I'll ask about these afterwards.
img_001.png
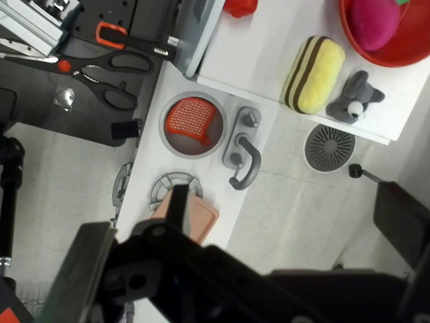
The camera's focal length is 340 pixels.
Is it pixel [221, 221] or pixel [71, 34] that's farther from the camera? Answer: Pixel [221, 221]
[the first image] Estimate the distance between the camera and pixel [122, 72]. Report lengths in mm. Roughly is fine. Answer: About 489 mm
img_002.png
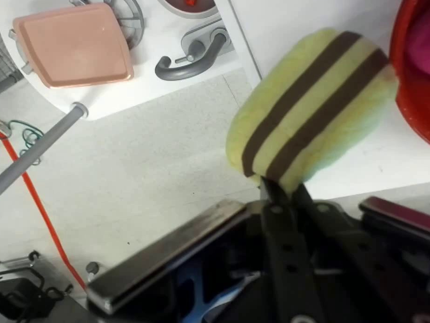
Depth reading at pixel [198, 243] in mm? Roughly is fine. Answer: About 106 mm
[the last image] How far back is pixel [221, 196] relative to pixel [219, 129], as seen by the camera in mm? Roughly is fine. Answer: About 209 mm
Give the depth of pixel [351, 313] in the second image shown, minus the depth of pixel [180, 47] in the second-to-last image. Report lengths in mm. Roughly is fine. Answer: -388 mm
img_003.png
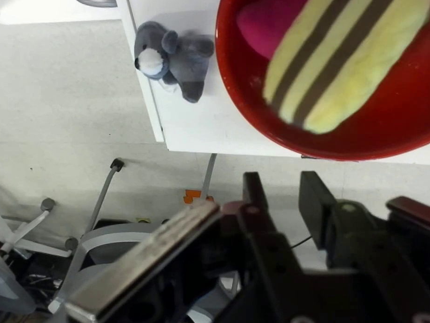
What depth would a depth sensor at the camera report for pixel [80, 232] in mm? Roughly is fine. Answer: About 2077 mm
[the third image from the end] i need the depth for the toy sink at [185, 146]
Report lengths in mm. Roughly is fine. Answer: About 840 mm
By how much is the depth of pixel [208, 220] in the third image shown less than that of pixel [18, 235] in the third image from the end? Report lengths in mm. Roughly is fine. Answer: 1134 mm
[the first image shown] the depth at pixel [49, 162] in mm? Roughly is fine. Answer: About 1189 mm
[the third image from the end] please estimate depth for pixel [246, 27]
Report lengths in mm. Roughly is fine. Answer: About 392 mm
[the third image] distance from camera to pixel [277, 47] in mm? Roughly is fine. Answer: About 195 mm
